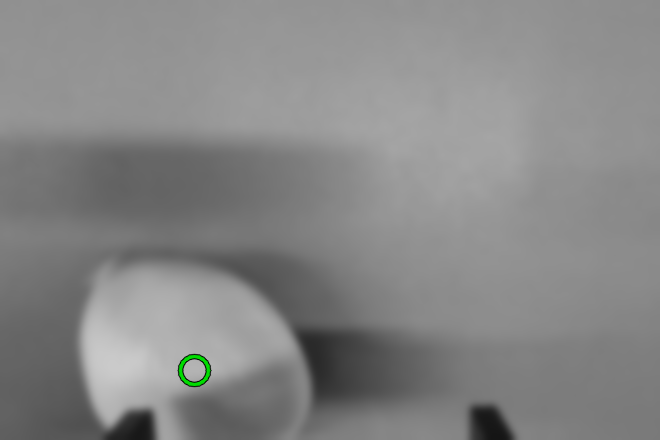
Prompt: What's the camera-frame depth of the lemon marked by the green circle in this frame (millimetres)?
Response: Roughly 159 mm.

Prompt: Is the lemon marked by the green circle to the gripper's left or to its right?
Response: Left.

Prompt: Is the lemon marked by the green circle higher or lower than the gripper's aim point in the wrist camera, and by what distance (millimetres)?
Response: Up by 15 mm.

